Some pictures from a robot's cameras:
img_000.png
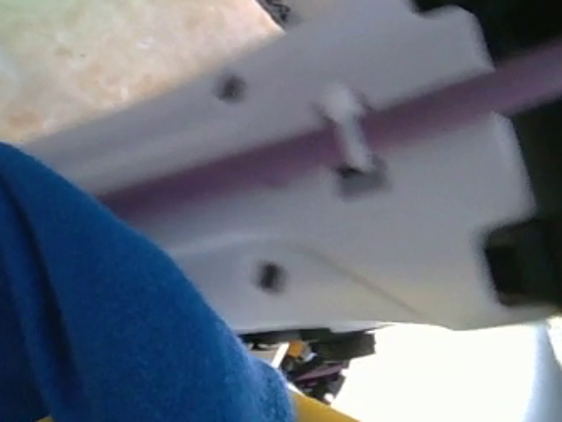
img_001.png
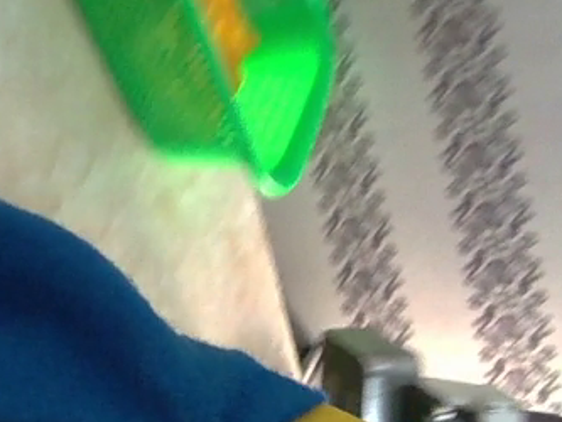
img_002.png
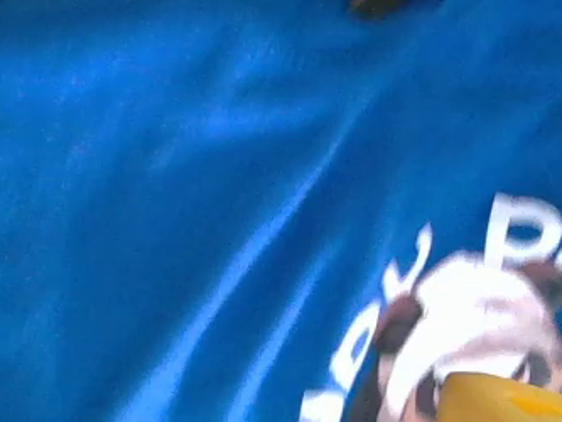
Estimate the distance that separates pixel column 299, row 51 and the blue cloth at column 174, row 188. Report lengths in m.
About 0.051 m.

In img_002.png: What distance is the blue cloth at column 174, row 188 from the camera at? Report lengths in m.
About 0.175 m.

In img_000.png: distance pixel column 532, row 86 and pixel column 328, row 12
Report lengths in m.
About 0.036 m.

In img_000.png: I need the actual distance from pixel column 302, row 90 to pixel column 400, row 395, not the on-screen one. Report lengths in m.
About 0.528 m.

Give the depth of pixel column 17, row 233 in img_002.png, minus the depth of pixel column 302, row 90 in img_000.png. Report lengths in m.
0.041 m.

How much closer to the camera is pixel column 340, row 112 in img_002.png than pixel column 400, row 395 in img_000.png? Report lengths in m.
0.406 m.

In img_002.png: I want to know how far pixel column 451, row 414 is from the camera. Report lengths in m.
About 0.095 m.

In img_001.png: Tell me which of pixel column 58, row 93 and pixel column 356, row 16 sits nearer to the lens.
Pixel column 58, row 93.

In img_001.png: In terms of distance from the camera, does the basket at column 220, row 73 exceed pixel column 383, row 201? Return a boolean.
False

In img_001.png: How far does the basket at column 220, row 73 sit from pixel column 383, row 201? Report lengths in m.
About 0.339 m.

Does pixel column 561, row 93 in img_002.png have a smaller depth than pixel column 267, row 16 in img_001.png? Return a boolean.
True

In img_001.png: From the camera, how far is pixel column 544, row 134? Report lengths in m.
About 0.630 m.

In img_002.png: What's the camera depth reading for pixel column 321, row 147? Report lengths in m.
About 0.195 m.

